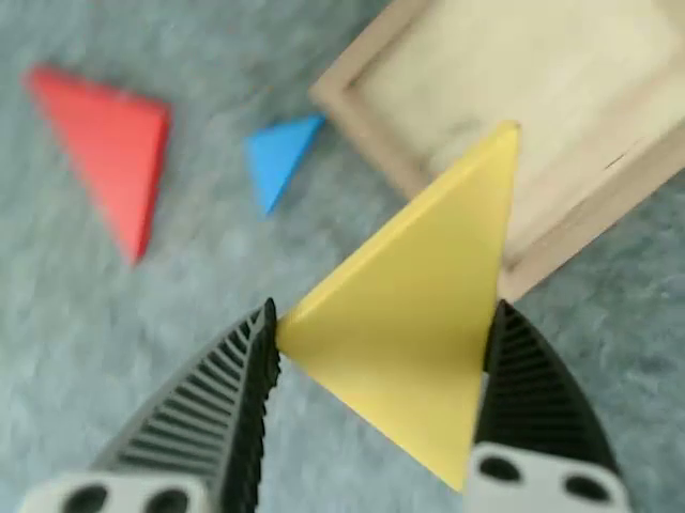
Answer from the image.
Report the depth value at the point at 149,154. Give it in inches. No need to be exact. 8in
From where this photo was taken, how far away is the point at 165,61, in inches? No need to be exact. 7in
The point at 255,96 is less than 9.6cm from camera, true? no
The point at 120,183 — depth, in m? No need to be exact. 0.20m
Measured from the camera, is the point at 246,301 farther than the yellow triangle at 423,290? yes
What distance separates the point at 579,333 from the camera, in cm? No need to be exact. 20cm
